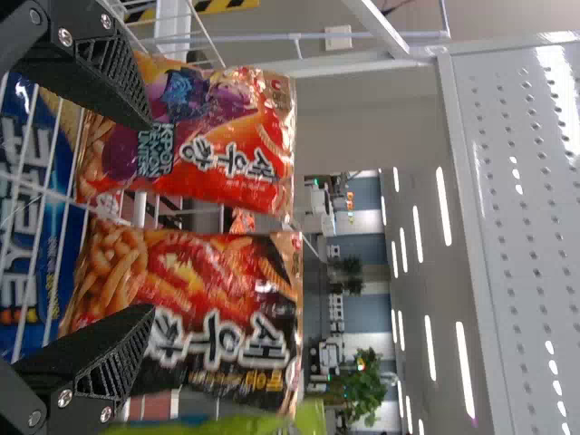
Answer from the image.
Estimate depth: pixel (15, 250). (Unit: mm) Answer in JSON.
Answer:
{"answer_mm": 302}
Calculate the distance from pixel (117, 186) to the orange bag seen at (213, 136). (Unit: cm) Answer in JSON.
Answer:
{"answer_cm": 9.8}
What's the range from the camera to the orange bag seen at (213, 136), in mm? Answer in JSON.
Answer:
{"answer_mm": 329}
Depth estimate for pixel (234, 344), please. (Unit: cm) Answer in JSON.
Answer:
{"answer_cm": 29.2}
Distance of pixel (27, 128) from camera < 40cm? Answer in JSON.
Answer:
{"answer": true}
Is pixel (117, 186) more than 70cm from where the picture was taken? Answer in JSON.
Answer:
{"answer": false}
